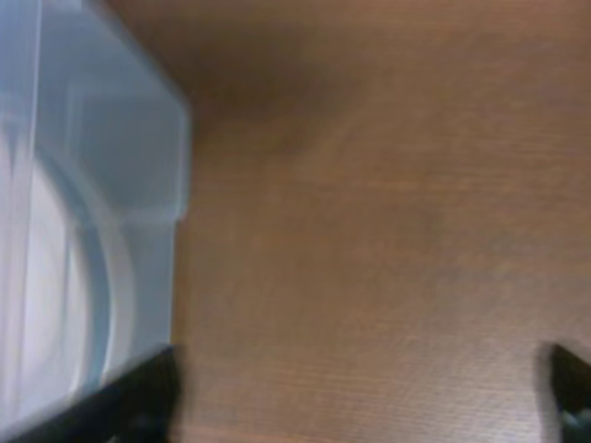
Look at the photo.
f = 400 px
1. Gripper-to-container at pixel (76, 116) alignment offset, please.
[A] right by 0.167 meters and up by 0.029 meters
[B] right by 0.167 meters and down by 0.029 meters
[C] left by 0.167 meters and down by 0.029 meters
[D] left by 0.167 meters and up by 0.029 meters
[D]
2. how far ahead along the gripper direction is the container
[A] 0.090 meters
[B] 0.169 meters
[B]
